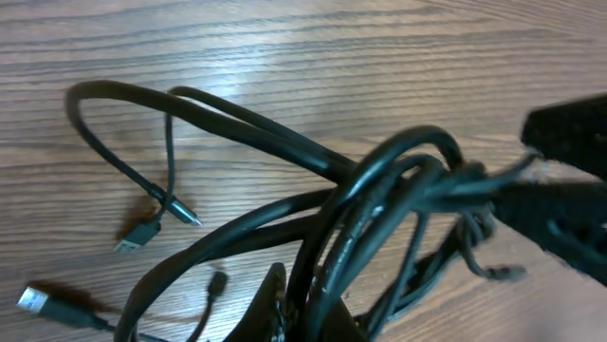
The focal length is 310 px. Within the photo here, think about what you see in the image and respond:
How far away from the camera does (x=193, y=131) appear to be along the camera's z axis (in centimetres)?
21.4

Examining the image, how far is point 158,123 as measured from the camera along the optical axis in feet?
0.672

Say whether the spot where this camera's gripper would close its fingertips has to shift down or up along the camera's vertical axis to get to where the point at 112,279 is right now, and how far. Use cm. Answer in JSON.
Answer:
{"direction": "down", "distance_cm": 3.9}

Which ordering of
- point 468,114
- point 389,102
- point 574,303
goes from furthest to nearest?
1. point 574,303
2. point 468,114
3. point 389,102

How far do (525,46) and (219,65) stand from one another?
33.7 cm

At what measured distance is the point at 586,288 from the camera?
17.82 inches

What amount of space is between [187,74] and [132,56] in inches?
1.33

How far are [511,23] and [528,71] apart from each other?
6.0 cm

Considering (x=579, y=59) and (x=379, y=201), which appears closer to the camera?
(x=379, y=201)

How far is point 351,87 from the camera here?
259mm

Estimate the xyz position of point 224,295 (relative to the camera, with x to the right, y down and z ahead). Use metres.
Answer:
(-0.062, 0.096, 0.236)

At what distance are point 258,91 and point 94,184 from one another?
0.125 metres

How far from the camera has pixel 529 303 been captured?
401mm

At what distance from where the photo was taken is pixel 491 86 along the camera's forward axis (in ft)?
1.070

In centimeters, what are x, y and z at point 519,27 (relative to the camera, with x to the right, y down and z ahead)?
(23.4, -15.7, 33.3)

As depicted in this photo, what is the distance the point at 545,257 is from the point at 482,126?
22.0 cm

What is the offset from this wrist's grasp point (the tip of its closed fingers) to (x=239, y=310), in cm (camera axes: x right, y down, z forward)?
(-5.0, 7.6, 14.7)

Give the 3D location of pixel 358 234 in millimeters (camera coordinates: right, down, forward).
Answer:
(12, 14, 71)

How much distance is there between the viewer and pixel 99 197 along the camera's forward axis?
0.196 m

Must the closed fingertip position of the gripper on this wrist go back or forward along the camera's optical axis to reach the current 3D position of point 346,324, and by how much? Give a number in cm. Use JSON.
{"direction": "back", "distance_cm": 3.5}

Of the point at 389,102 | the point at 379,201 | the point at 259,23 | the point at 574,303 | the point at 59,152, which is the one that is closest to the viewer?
the point at 379,201

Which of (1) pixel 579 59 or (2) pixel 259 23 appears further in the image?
(1) pixel 579 59

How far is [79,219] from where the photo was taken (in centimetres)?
19.3

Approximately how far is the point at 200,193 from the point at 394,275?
7.91 inches

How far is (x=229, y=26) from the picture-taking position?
0.215 meters

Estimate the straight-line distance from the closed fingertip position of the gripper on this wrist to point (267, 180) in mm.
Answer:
149

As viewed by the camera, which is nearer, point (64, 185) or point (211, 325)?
point (64, 185)
